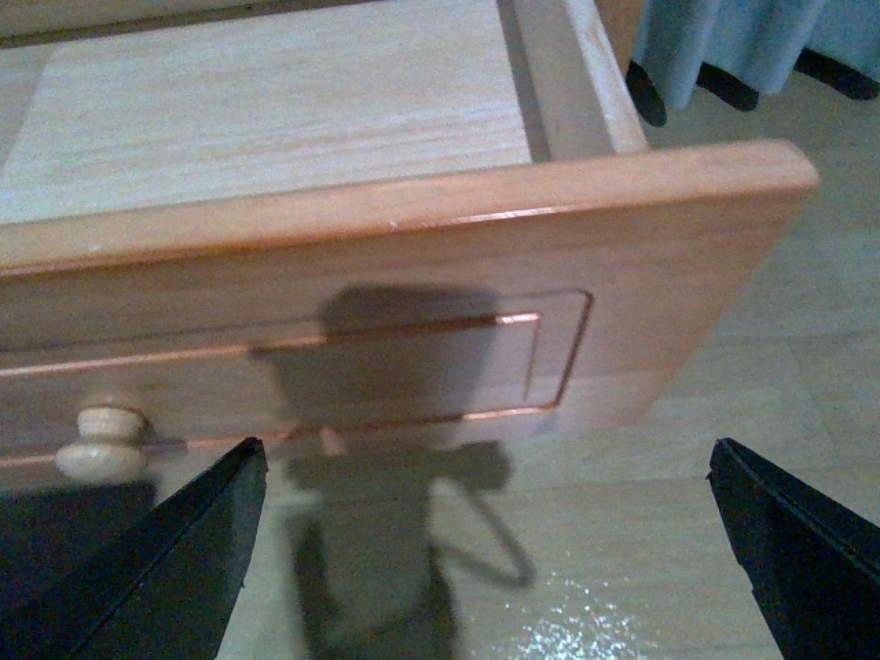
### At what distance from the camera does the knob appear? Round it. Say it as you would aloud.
six inches

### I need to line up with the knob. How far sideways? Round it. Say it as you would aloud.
left four inches

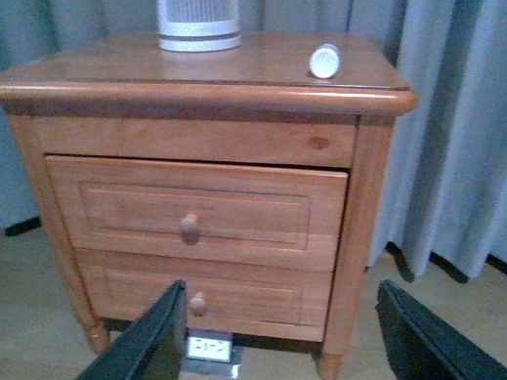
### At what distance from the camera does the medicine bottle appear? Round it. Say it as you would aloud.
sixteen inches

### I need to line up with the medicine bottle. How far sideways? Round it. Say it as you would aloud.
right three inches

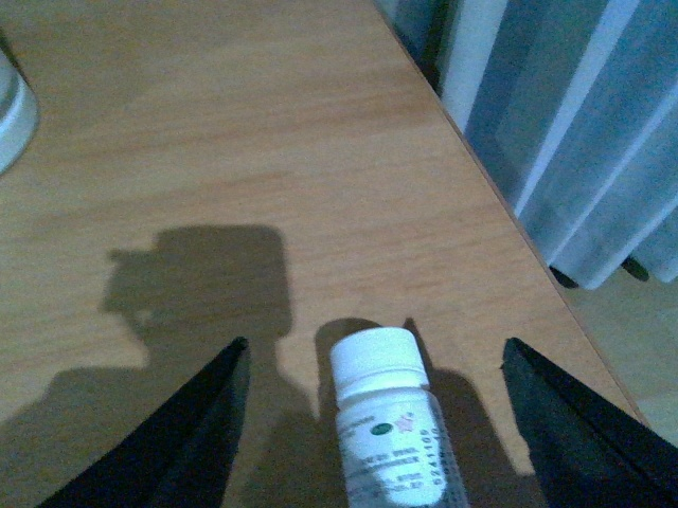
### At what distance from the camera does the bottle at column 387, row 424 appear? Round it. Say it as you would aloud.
four inches

